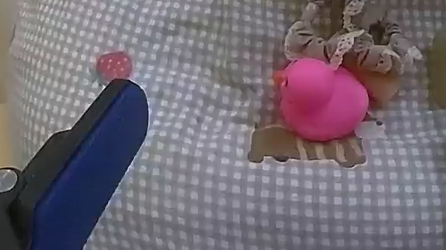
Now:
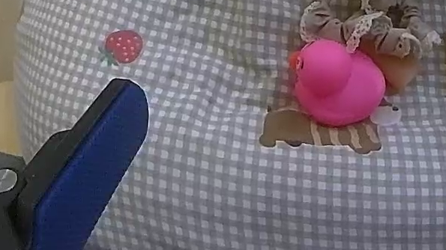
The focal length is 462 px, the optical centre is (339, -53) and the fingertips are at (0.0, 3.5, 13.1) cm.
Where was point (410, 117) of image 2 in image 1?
[393, 130]
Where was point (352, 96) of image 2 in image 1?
[336, 112]
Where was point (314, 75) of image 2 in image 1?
[299, 92]
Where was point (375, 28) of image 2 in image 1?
[357, 45]
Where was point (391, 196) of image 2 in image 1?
[377, 207]
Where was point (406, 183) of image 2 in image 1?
[391, 194]
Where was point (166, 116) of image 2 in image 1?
[156, 135]
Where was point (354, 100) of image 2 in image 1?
[339, 115]
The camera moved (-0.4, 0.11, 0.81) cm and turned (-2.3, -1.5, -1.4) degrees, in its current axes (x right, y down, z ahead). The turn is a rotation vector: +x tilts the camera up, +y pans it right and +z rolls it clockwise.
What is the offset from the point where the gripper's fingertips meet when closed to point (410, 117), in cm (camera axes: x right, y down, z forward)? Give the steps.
In image 1: (393, 130)
Lens distortion: significant, but it mostly cancels in the depth
Corrected for the turn = (393, 130) rotated by (2.3, 1.5, 1.4) degrees = (400, 111)
Parallax in x = 400 - 410 = -10 px
Pixels from centre = 400 - 339 = 61 px
Depth = (focal length × move right - pixels from centre × move ahead) / parallax = (462 × (-0.4) - 61 × 0.81) / (-10) = (-184.8 - 49.41) / (-10) = -234.21 / (-10) = 23.4 cm
Right of the camera ≈ 3.8 cm
Down from the camera ≈ 9.1 cm
Offset = (right, down, depth) - fingertips = (3.8, 9.1, 23.4) - (0.0, 3.5, 13.1) = (3.8, 5.6, 10.3) cm
Is that point where the fingertips would close? no
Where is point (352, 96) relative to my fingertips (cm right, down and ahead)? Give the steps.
In image 1: (336, 112)
Lens distortion: small
Corrected for the turn = (336, 112) rotated by (2.3, 1.5, 1.4) degrees = (344, 91)
Parallax in x = 344 - 352 = -8 px, too small to triangulate
Depth by eye ≈ 23.0 cm
Right of the camera ≈ 0.7 cm
Down from the camera ≈ 7.7 cm
Offset = (right, down, depth) - fingertips = (0.7, 7.7, 23.0) - (0.0, 3.5, 13.1) = (0.7, 4.2, 9.9) cm
Is that point where the fingertips would close? no
